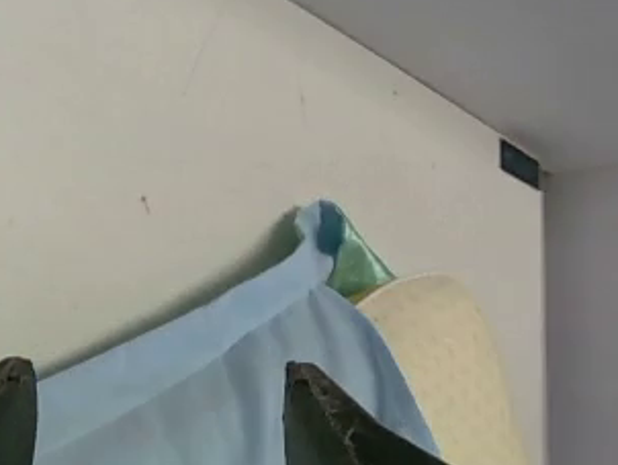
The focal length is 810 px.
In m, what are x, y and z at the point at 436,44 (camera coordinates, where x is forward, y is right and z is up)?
(0.657, 0.096, 0.145)

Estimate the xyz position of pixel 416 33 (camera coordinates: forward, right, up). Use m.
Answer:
(0.640, 0.079, 0.150)

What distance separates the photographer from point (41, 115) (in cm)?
39.3

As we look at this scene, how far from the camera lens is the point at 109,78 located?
1.416 ft

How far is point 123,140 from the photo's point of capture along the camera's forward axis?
17.13 inches

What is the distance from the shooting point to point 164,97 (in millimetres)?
465

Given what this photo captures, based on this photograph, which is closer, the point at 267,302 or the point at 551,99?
the point at 267,302

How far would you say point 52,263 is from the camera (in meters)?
0.39

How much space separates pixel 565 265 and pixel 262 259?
1.811 feet

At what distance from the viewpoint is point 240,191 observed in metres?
0.51

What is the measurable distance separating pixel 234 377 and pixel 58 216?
0.394 feet

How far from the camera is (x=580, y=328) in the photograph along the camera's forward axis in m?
0.95

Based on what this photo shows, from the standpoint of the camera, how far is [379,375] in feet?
1.50

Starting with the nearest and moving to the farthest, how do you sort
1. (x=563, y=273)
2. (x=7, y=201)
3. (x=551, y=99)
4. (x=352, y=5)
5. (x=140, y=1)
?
(x=7, y=201)
(x=140, y=1)
(x=352, y=5)
(x=551, y=99)
(x=563, y=273)

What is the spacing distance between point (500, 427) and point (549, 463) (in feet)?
1.37

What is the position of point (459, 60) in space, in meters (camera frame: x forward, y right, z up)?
(0.688, 0.119, 0.138)

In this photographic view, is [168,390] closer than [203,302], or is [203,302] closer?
[168,390]

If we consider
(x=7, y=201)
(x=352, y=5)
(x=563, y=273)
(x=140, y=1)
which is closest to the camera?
(x=7, y=201)

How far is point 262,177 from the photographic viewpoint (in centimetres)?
53.3

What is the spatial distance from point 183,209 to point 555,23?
0.33 metres

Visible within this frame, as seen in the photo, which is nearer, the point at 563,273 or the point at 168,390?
the point at 168,390

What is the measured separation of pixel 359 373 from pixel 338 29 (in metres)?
0.29

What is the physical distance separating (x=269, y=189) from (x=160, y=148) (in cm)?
9.9
